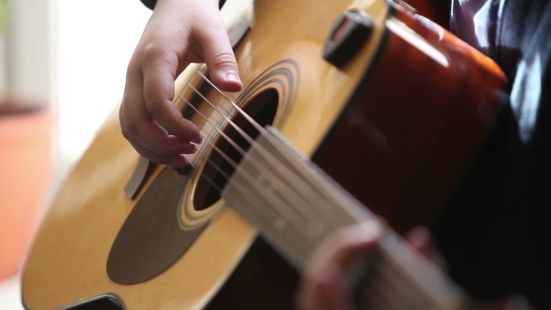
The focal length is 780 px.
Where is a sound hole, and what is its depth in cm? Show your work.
Position in the image: (218, 162)
Opposite edges: (194, 207), (273, 89)
Size in pixels = √((273 − 194)² + (207 − 89)²) = 142 px
Actual size ≈ 9.8 cm
Distance = focal length × actual size / size in pixels = 780 × 9.8 / 142 = 53.8 cm
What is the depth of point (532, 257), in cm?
44.2
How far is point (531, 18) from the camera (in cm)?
47.6
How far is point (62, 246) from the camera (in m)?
0.614
